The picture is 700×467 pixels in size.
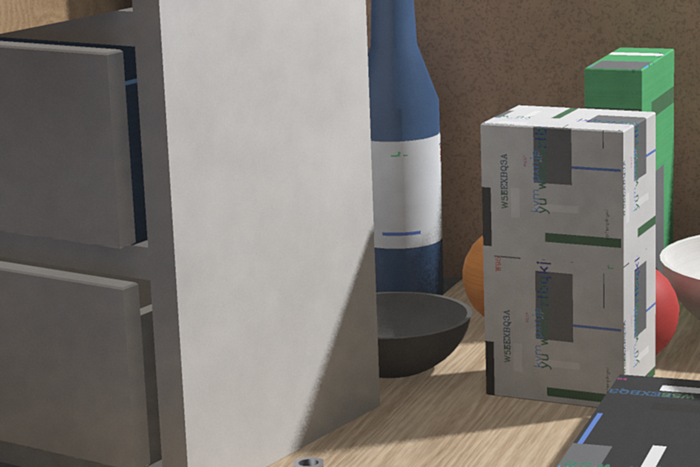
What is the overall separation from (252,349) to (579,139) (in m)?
0.22

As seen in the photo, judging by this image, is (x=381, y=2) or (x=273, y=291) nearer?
(x=273, y=291)

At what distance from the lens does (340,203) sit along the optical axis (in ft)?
3.52

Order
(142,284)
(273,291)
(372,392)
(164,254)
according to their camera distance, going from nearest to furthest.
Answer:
(164,254)
(273,291)
(372,392)
(142,284)

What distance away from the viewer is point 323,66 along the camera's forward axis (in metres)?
1.04

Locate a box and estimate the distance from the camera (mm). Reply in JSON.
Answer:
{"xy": [568, 251], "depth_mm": 1097}

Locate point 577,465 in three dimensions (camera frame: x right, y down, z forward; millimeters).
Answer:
(114, 116, 964)

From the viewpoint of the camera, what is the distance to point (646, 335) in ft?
3.72

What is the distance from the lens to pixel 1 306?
101.7 centimetres

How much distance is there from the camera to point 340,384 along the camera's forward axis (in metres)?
1.09

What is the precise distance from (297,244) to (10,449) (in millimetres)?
194

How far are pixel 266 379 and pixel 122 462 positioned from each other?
9.2 centimetres

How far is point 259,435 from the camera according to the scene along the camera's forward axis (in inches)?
40.60

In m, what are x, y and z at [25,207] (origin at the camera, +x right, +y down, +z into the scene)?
(-0.167, -0.013, 0.990)

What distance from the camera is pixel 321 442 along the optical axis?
3.525ft

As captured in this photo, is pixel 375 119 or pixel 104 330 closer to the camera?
pixel 104 330

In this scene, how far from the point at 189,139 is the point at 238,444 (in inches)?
6.74

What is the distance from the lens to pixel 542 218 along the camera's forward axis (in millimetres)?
1099
